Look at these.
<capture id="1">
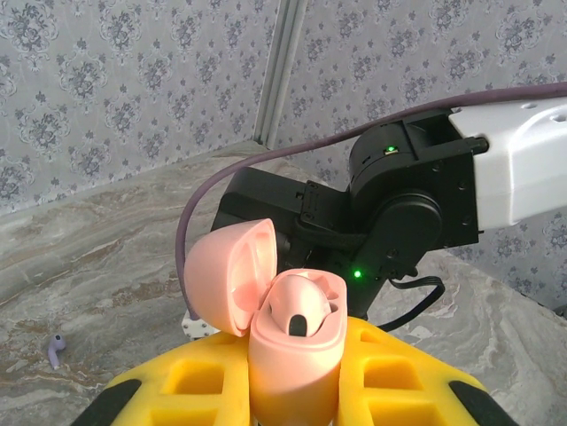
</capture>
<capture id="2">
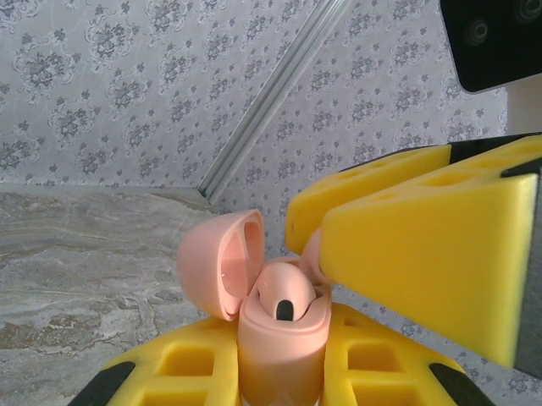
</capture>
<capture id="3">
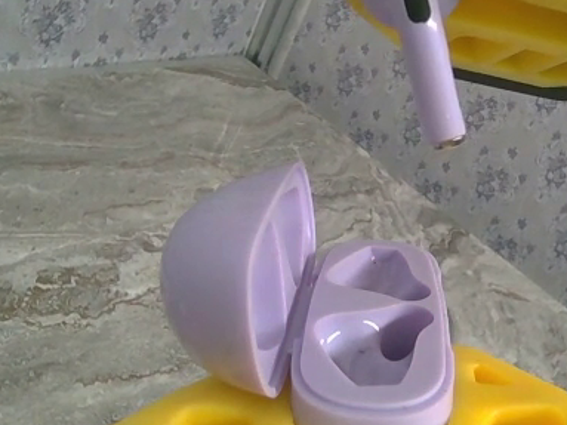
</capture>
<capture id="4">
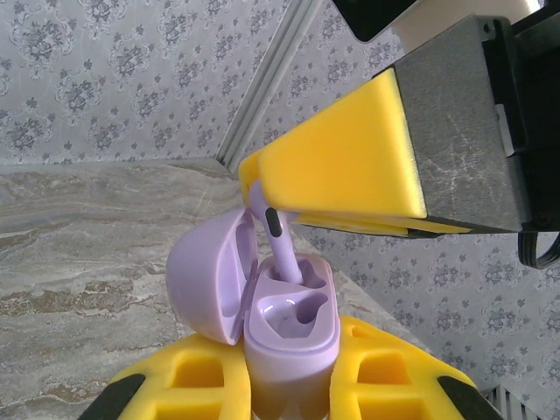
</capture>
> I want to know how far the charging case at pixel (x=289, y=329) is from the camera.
About 75 millimetres.
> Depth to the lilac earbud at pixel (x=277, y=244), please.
About 87 millimetres.
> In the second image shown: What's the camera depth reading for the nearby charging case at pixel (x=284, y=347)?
About 69 millimetres.
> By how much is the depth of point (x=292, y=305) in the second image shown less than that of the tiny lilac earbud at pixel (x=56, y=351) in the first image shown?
263 millimetres.
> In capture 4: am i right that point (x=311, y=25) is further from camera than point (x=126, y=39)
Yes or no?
Yes.
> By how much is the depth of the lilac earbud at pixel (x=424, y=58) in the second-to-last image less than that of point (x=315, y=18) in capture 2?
614 millimetres.
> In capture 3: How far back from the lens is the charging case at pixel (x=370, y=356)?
About 79 millimetres.
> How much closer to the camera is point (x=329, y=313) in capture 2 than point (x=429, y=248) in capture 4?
573 millimetres.
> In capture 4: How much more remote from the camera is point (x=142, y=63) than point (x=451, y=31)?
About 440 millimetres.
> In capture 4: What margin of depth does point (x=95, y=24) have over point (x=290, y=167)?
About 355 millimetres.
